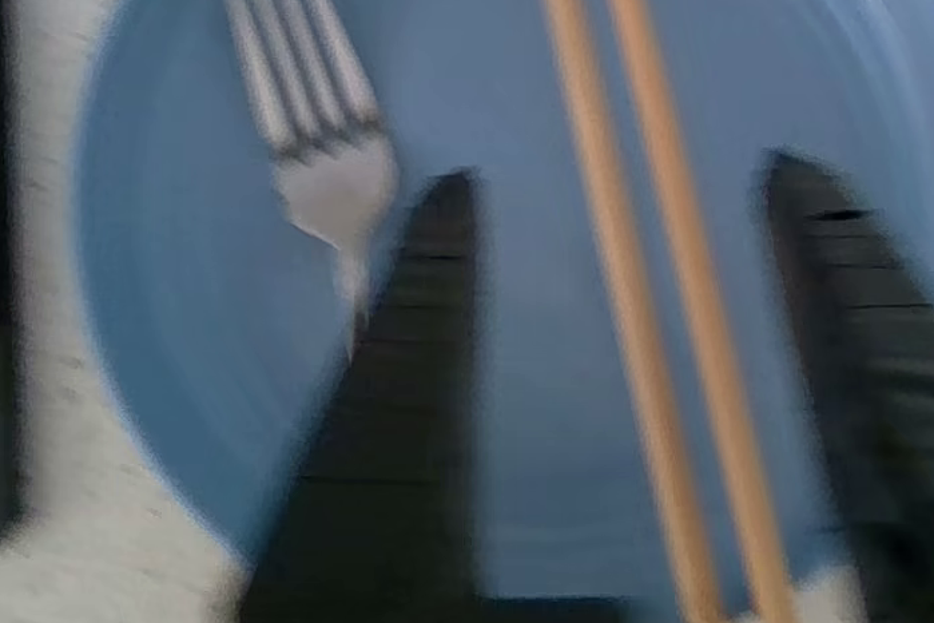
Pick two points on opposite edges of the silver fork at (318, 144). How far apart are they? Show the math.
True size ≈ 2.6 cm
Edges: (273, 158), (381, 125)
Apparent size = √((381 − 273)² + (158 − 125)²) = 113 px
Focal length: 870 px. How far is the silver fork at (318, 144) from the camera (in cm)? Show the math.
Depth = focal length × true size ÷ apparent size = 870 × 2.6 ÷ 113 = 20.0 cm
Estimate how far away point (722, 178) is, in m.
0.209
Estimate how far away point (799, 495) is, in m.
0.188
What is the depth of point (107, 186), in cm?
18.5
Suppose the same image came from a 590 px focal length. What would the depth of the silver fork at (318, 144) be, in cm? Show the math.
Depth = focal length × true size ÷ apparent size = 590 × 2.6 ÷ 113 = 13.6 cm
